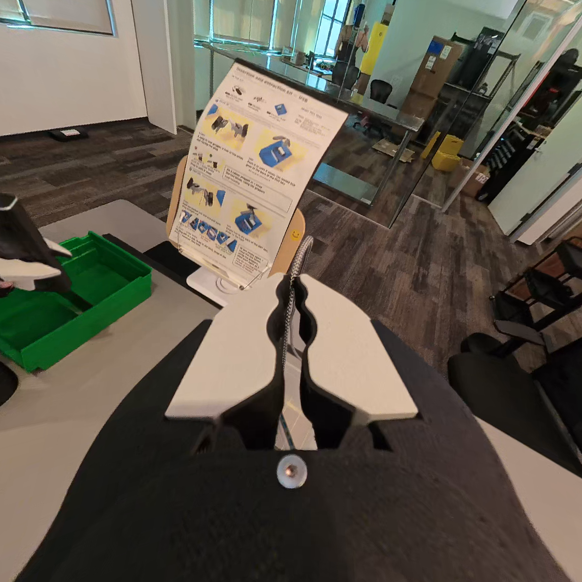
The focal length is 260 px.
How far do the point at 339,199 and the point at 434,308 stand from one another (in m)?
1.659

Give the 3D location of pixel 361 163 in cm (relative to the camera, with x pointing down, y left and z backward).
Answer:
(-204.2, -114.6, -412.0)

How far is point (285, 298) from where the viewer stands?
4.79 inches

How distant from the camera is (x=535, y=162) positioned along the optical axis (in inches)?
134.26

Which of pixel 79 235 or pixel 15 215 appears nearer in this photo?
pixel 15 215

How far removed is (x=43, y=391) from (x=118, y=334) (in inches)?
6.31

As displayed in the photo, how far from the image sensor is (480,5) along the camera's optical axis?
4.116 meters

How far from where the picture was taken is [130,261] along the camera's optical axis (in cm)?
66.8

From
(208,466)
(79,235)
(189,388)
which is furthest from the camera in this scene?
(79,235)

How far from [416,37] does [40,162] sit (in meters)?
6.149

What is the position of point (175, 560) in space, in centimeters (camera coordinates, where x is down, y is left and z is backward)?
(4.2, 1.8, -4.0)

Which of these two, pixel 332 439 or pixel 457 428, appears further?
pixel 332 439

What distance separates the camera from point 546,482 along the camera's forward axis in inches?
25.75

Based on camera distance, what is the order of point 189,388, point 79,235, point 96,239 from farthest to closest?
point 79,235 → point 96,239 → point 189,388

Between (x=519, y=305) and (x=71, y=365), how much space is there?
2974 mm

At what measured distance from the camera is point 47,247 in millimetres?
350

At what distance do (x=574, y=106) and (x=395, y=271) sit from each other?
3472 millimetres

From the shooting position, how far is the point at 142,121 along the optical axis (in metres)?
3.199

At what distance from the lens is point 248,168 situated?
0.552 m

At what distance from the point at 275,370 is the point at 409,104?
624.9cm

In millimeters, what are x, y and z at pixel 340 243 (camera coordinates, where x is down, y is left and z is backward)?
(-449, -472, -2410)

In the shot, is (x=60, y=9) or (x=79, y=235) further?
(x=60, y=9)

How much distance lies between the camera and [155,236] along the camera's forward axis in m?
0.869
